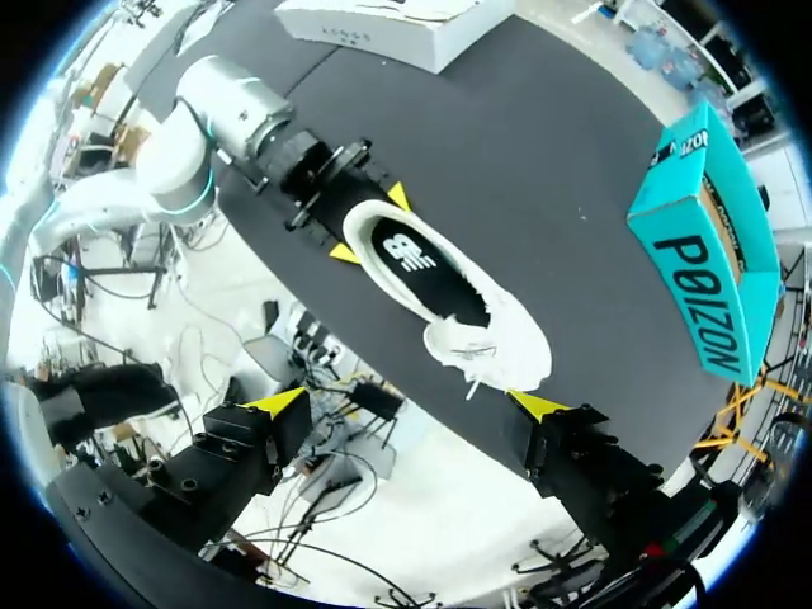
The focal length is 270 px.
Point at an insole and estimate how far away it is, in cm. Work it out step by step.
Pixel: (404, 250)
Edge pixels: (413, 292), (446, 260)
Apparent size = sqrt((446 - 413)^2 + (292 - 260)^2) = 46 px
Physical size ≈ 5.2 cm
Distance from the camera = focal length * physical size / apparent size = 270 * 5.2 / 46 = 30.5 cm
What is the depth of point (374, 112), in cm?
33.0
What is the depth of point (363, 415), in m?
1.048
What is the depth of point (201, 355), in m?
1.317
